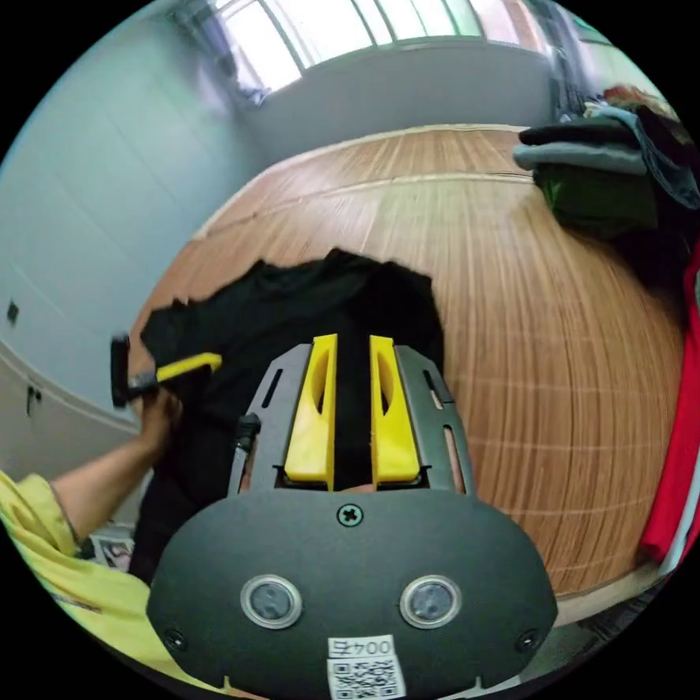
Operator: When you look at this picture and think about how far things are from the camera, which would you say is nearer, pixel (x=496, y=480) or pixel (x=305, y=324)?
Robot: Pixel (x=496, y=480).
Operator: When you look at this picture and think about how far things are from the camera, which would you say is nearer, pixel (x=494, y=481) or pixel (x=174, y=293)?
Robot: Pixel (x=494, y=481).
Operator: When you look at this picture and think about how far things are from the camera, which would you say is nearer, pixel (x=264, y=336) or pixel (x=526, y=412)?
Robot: Pixel (x=526, y=412).
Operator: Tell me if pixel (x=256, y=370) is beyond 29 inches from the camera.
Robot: No.
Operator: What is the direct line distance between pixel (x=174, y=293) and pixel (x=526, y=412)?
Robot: 63.0 inches.
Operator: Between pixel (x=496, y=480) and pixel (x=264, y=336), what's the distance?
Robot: 24.0 inches.
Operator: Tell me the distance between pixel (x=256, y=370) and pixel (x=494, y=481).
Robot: 21.7 inches.
